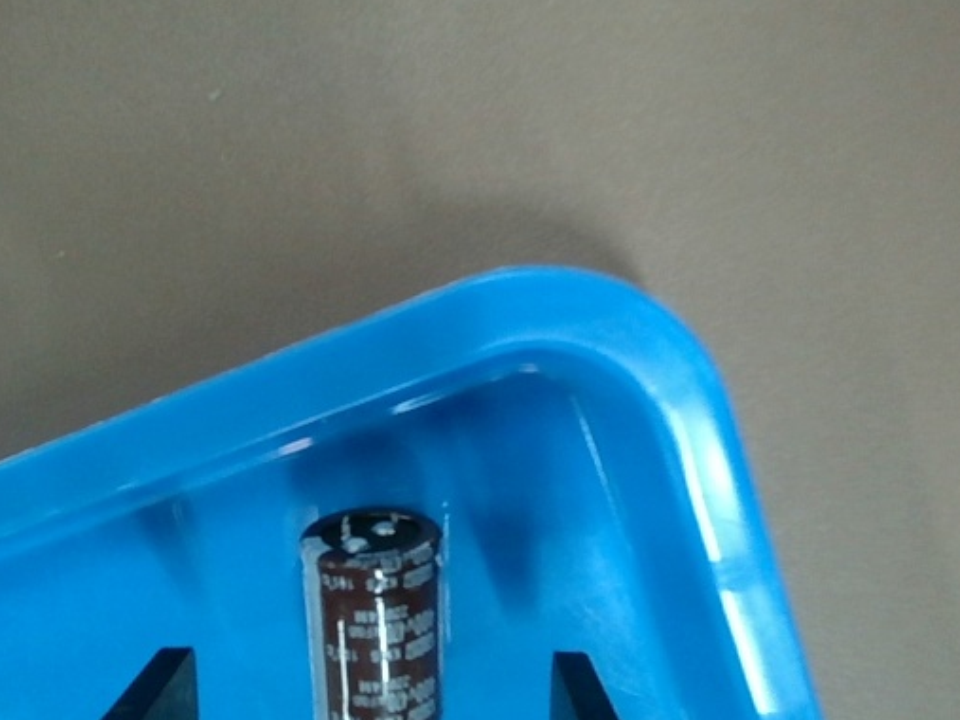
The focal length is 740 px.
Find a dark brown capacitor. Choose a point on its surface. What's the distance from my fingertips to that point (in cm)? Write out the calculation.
Where the fingertips would meet: pixel (372, 702), depth ≈ 16.4 cm
Dark brown capacitor: pixel (373, 631), depth ≈ 14.8 cm
Forward = object depth - fingertip depth = 14.8 - 16.4 = -1.6 cm
Right of the fingertips ≈ 0.1 cm
Down from the fingertips ≈ -2.1 cm
Distance = √(forward² + right² + down²) = √((-1.6)² + 0.1² + (-2.1)²) = 2.6 cm
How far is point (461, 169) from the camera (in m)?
0.152
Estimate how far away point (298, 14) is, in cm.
14.6
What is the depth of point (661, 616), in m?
0.172
